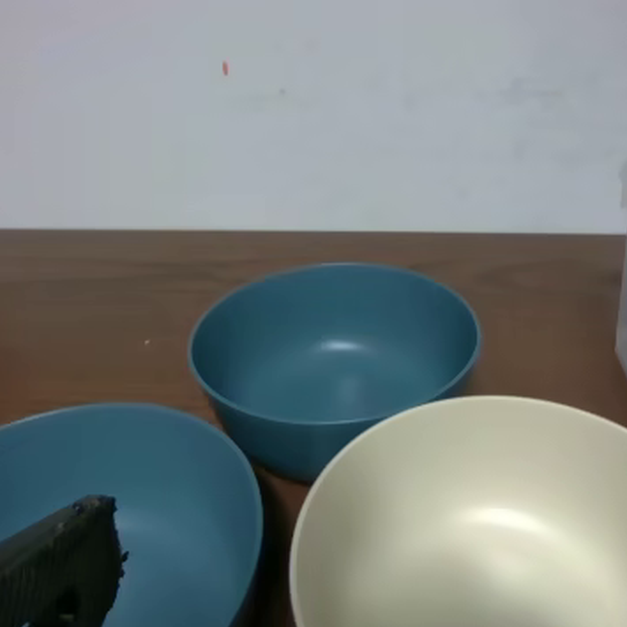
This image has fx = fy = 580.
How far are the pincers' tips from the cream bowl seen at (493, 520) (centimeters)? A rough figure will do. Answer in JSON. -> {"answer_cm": 21}
